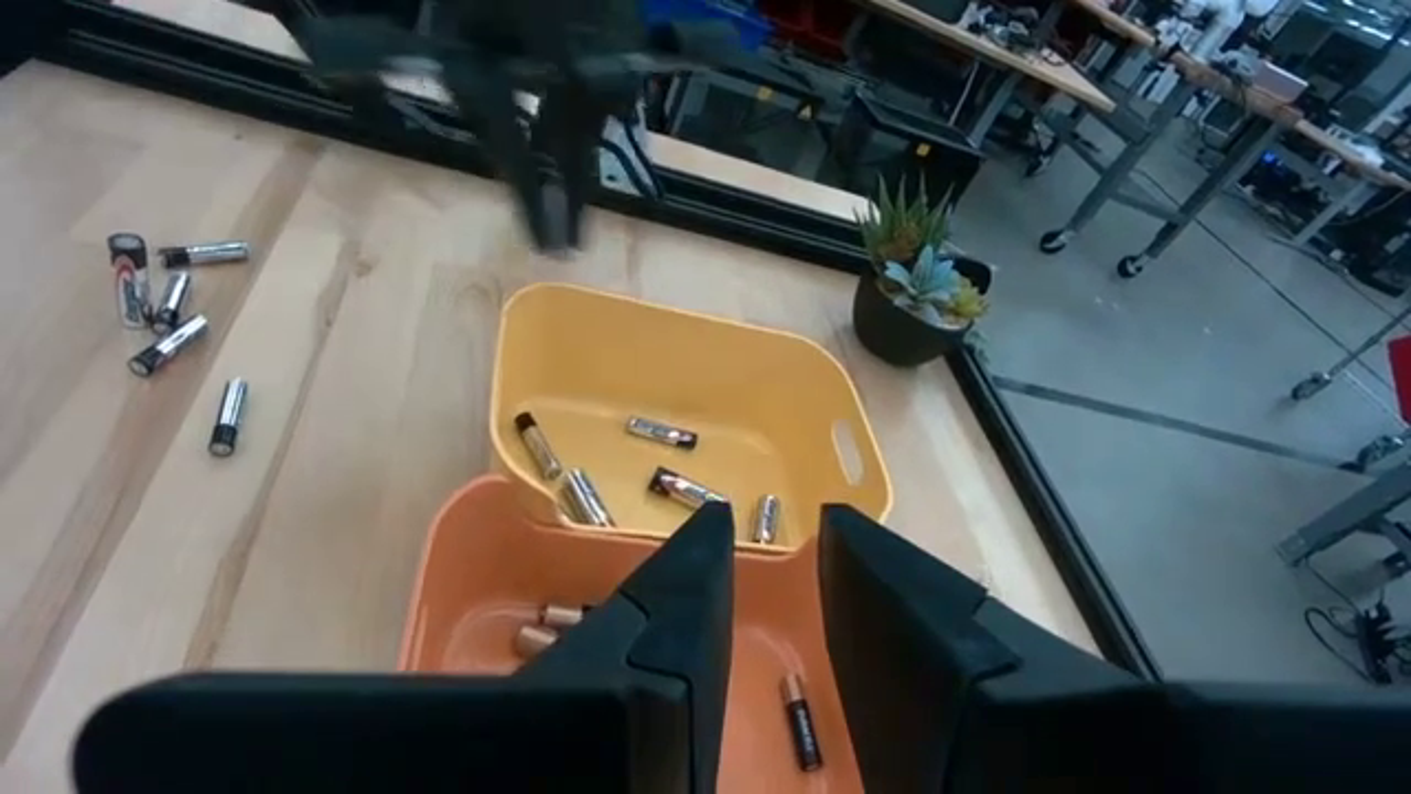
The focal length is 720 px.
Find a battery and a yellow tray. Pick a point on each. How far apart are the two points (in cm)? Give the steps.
Battery: at (159, 353), depth ~ 34.5 cm
Yellow tray: at (609, 356), depth ~ 41.6 cm
Difference across the image ~ 21.0 cm
Depth difference = 41.6 - 34.5 = 7.1 cm
Straight-line distance = sqrt(difference across the image**2 + depth difference**2) = sqrt(21.0**2 + 7.1**2) = 22.2 cm
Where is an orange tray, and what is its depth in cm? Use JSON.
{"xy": [508, 563], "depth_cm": 30.8}
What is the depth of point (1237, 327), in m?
3.63
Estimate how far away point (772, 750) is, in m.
0.32
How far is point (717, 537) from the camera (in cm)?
9.0
